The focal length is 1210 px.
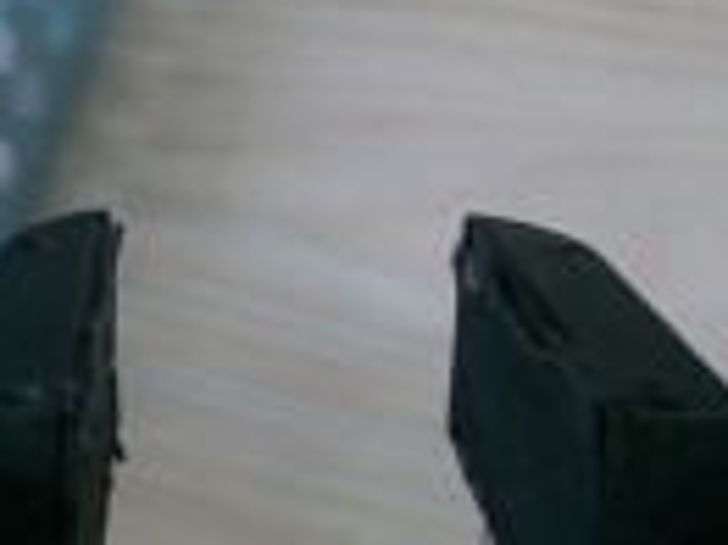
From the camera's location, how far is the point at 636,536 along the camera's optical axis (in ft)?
0.250

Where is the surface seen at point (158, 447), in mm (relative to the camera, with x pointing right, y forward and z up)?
(-37, 213, -31)

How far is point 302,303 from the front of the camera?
0.221 m

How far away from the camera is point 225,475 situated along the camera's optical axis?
0.691 feet

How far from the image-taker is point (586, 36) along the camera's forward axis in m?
0.237

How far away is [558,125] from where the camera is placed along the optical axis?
230 mm

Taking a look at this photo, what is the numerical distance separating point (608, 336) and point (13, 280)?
4.3 cm

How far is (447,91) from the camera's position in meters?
0.235

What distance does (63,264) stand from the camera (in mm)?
93

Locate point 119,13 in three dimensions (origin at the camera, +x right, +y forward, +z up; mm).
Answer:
(-52, 248, 54)

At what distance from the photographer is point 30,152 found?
0.735ft

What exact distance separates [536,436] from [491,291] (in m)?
0.013

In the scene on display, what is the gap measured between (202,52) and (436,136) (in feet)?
0.167

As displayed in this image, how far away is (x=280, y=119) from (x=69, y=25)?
4.5 cm

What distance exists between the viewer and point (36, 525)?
0.074 meters

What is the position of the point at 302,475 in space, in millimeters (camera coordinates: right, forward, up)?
(-11, 210, -35)

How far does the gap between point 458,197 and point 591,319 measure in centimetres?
14.2

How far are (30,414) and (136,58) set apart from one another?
181 mm
